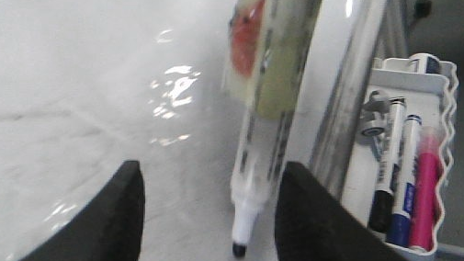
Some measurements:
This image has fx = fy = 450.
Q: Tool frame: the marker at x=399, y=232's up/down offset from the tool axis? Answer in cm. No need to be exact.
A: 19 down
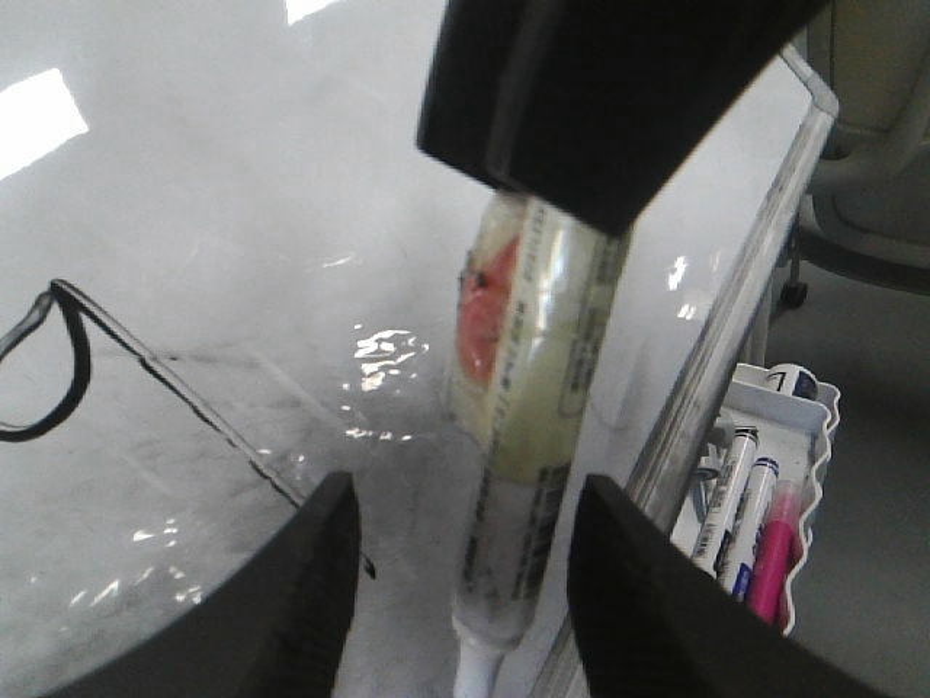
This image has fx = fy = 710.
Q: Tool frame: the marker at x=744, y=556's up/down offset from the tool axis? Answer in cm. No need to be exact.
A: 19 down
